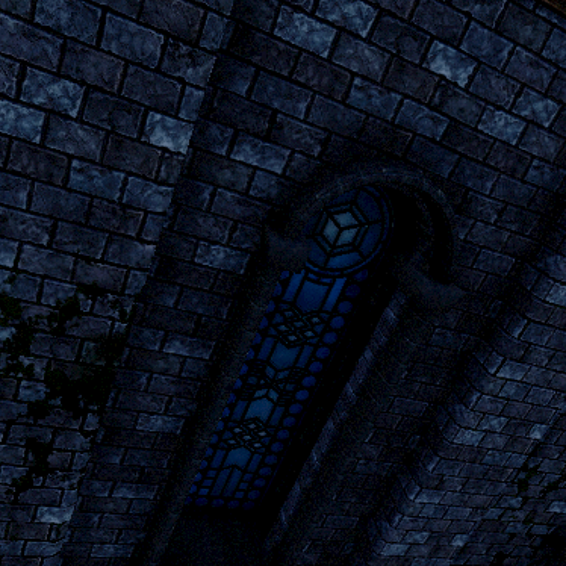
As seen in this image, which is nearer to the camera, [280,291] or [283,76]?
[283,76]

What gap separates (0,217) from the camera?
2.64m

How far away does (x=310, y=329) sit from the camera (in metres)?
4.30

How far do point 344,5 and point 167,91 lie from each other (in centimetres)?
115

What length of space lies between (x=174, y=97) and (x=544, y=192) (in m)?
2.77

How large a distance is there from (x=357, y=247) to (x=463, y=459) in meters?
2.19

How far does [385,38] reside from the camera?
283cm

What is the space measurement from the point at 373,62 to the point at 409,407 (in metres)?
2.94

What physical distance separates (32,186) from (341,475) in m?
3.25

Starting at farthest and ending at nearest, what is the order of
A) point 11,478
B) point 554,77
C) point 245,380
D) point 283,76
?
point 245,380
point 11,478
point 554,77
point 283,76

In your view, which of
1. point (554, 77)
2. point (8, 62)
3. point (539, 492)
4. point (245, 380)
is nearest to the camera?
point (8, 62)

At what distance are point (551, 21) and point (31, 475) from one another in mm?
4641

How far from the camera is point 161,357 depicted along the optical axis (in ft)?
11.8

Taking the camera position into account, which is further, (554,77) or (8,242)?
(554,77)

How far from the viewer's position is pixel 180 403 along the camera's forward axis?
3848mm

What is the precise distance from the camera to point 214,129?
2899 millimetres

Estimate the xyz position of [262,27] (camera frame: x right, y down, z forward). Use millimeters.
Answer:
(-111, -1452, 2681)

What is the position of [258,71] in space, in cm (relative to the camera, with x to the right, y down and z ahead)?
(-14, -125, 279)

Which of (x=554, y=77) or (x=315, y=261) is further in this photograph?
(x=315, y=261)

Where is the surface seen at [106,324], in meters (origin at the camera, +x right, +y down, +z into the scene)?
(-1.09, 0.25, 3.07)

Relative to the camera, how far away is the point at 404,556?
16.3 ft

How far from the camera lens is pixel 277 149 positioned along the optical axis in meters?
3.03

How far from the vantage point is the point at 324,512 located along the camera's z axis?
4.83 m
